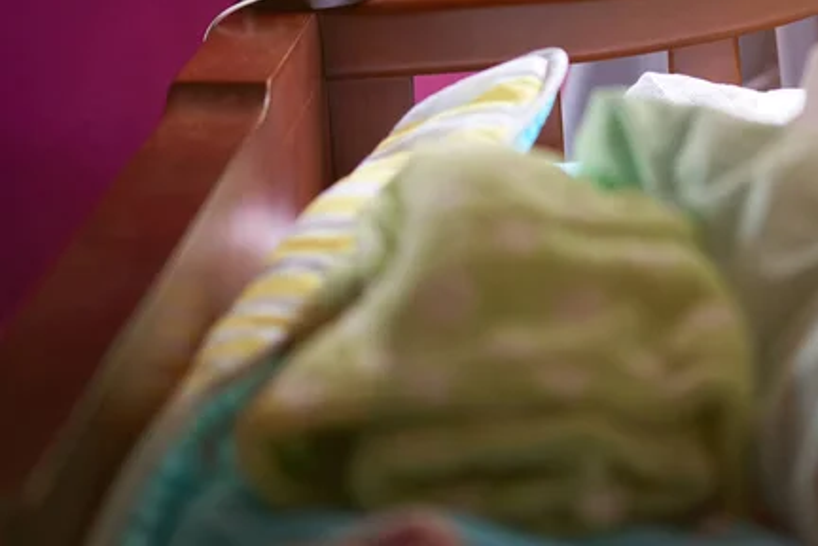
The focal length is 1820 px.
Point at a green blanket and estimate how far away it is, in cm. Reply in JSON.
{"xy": [514, 359], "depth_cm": 78.3}
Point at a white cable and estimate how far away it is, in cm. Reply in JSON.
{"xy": [245, 4], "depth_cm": 116.7}
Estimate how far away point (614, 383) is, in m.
0.78
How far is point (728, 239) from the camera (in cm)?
87.0
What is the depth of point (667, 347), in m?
0.80
